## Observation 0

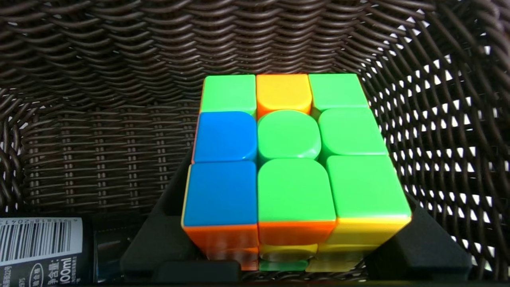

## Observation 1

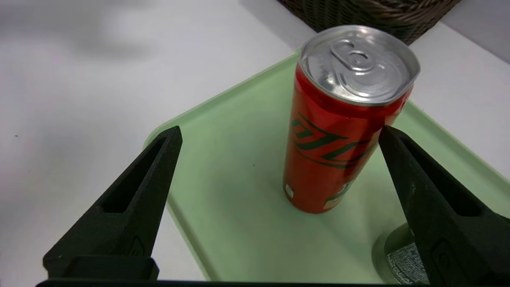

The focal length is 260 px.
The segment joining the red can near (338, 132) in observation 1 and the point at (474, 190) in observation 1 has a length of 0.210 m.
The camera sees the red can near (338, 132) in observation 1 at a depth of 0.130 m.
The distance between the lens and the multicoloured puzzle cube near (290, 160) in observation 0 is 0.071 m.
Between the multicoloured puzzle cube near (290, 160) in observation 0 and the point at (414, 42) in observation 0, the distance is 0.134 m.
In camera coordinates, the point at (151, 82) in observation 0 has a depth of 0.172 m.
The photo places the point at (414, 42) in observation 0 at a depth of 0.151 m.
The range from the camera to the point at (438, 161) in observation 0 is 0.150 m.
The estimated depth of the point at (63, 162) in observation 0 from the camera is 0.173 m.
